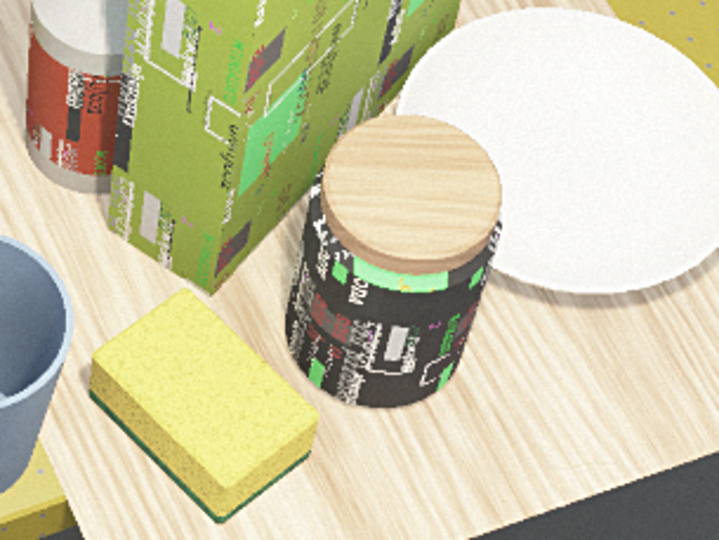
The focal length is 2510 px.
Between point (387, 71) and point (34, 265), the lens is nearest to point (34, 265).
The sponge seen at (203, 404) is at a depth of 104 centimetres.
Along the camera's viewing axis, point (246, 140) is 103 centimetres out.
The estimated distance from point (331, 387) to point (319, 314) is 4 centimetres.
Straight-line distance, point (246, 140) to the sponge seen at (203, 404): 11 centimetres.
Looking through the camera, point (319, 314) is about 106 centimetres away.
